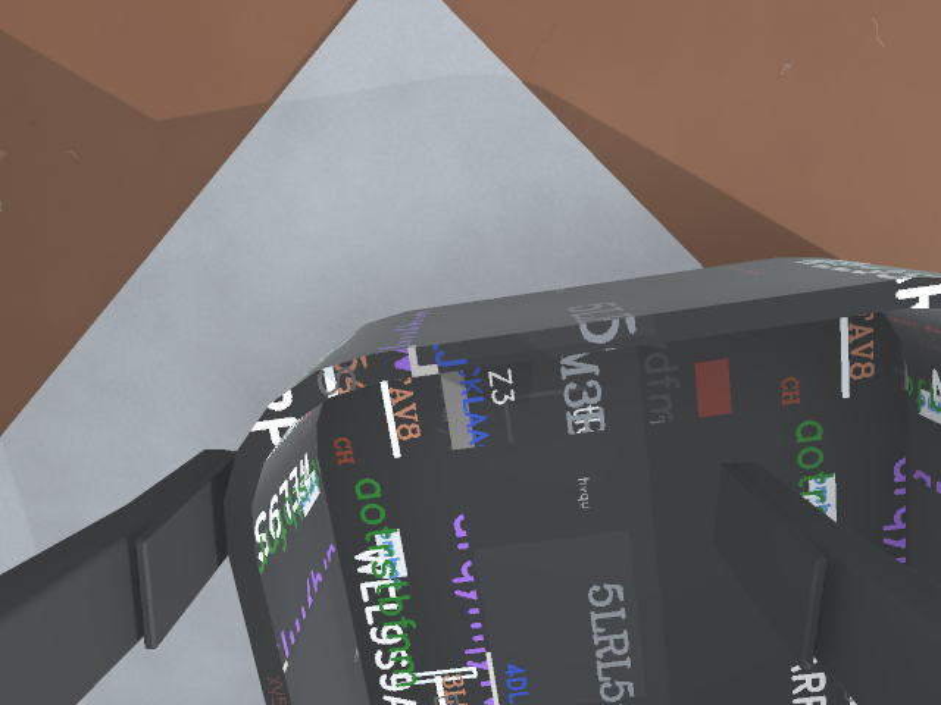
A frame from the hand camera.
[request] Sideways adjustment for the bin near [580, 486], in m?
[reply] Right by 0.028 metres.
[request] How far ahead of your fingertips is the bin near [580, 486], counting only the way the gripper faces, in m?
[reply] 0.032 metres.
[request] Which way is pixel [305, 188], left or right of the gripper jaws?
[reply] Left.
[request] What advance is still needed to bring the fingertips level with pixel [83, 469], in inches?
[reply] 1.4 inches.
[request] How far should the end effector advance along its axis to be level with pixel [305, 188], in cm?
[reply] 3.4 centimetres.
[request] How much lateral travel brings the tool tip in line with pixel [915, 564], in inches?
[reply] Right by 4.9 inches.
